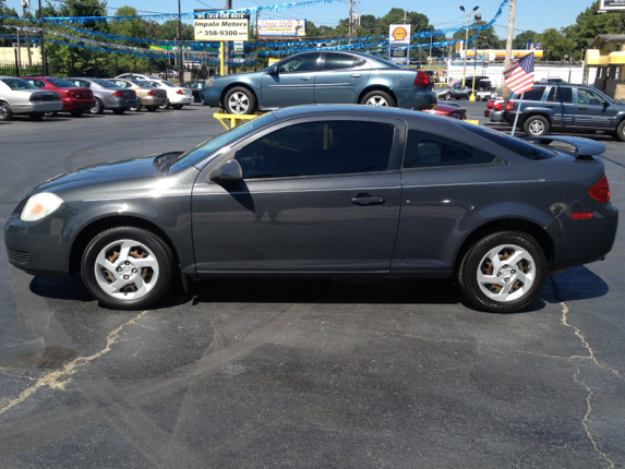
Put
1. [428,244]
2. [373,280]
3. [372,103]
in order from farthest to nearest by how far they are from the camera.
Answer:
[372,103]
[373,280]
[428,244]

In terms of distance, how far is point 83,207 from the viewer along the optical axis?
4.78 m

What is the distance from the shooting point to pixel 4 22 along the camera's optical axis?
59388 mm

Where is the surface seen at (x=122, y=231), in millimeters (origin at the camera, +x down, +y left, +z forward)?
(-21, 1447, 4788)

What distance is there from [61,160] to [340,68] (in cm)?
617

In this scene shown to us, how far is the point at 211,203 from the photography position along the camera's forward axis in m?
4.74

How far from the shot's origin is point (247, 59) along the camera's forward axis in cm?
6048

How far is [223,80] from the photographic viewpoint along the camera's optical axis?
10990 millimetres

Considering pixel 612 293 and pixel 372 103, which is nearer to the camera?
pixel 612 293

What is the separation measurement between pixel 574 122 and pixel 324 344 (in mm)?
17584

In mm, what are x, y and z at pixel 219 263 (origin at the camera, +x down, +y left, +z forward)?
(223, 716, 4854)

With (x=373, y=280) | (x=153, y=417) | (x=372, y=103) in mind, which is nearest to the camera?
(x=153, y=417)

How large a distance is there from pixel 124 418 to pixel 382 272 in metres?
2.27

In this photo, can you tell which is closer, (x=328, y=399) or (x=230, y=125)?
(x=328, y=399)

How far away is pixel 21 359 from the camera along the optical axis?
4.11 metres

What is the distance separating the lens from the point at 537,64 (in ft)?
254

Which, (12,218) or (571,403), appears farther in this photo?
(12,218)

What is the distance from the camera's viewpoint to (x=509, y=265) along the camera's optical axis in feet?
16.3

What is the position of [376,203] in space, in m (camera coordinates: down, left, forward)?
(-0.24, -0.49, 4.75)

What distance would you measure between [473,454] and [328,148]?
2.55 m

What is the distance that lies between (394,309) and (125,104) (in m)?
24.2

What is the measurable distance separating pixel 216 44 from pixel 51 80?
88.2 feet

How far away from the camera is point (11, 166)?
1195cm
